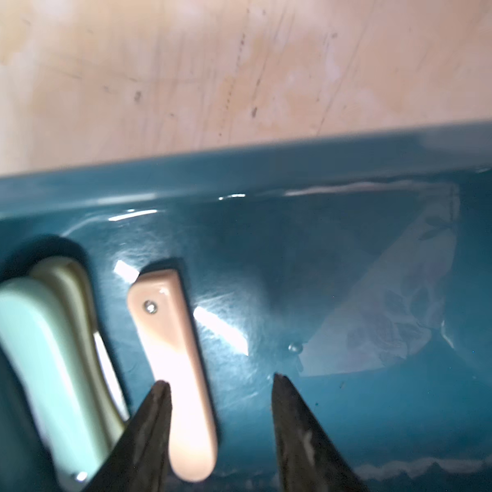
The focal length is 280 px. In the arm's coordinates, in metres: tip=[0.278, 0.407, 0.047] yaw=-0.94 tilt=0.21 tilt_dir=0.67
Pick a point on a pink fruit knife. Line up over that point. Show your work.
Pink fruit knife: at (177, 362)
Going straight down, the gripper lands at: (225, 347)
Gap right in the image: about -0.020 m
Gap up in the image: about 0.002 m
Image right, in the arm's axes = (cos(yaw), sin(yaw)) = (cos(-0.94), sin(-0.94)) = (0.590, -0.808)
Image up, in the arm's axes = (-sin(yaw), cos(yaw)) = (0.808, 0.590)
Move = gap right * image right + gap up * image up = -0.020 * (0.590, -0.808) + 0.002 * (0.808, 0.590) = (-0.010, 0.017) m
New position = tip + move = (0.278, 0.407) + (-0.010, 0.017) = (0.268, 0.424) m
Length of the move = sqrt((-0.010)^2 + 0.017^2) = 0.01972 m
Lined up before moving (within 0.02 m)? 0.01972 < 0.02, so yes
